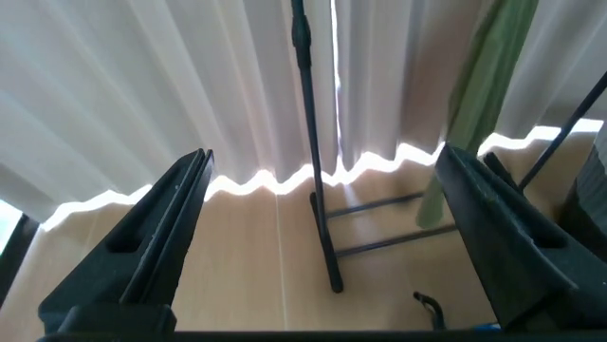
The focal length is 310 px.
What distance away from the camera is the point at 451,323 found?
94.1cm

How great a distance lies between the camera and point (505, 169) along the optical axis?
119.5 cm

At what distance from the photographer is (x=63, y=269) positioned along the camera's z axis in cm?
116.9

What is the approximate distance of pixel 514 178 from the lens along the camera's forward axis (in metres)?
1.181
